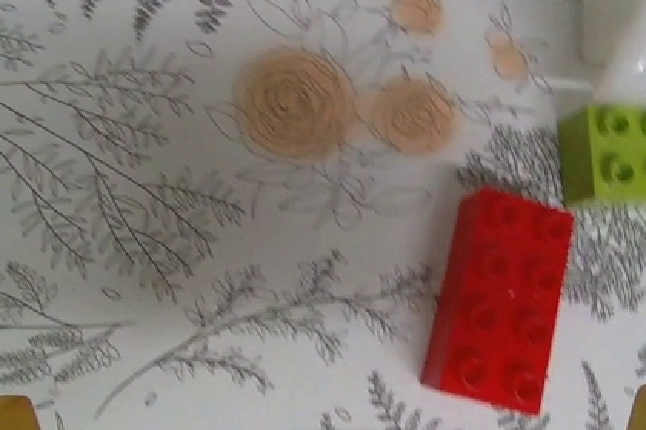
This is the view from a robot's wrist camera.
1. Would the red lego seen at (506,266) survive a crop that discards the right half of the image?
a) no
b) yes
a)
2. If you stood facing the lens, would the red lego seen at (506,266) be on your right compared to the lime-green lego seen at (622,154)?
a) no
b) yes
b)
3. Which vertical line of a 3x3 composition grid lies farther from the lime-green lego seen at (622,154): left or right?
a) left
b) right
a)
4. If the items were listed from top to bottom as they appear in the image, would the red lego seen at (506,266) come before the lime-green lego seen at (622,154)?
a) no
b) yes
a)
